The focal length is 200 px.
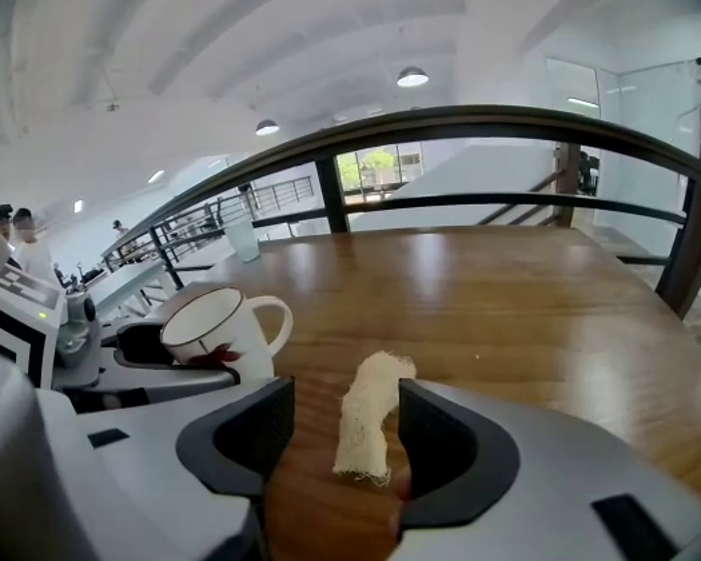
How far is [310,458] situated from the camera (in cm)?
12.2

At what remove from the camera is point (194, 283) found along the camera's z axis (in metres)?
0.476

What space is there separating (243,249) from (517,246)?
0.647m

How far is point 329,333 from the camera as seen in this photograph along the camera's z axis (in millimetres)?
235

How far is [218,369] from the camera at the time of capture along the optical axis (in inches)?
4.68

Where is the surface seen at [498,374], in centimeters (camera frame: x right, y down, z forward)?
(13.1, 8.3, 14.7)

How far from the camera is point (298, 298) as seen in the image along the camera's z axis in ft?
1.033

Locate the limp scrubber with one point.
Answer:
[369, 418]

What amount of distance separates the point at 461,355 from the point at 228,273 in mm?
531

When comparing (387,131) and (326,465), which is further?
(387,131)

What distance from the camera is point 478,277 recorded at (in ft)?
0.893

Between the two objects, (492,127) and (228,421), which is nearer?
(228,421)

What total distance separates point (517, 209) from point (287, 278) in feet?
7.074

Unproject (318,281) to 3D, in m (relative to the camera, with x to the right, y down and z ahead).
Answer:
(-0.056, 0.001, 0.350)

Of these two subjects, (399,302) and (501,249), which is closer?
(399,302)

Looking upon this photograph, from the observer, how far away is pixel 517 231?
0.378 metres

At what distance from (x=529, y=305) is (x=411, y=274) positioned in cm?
17.1

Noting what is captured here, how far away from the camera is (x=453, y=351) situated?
0.585 feet
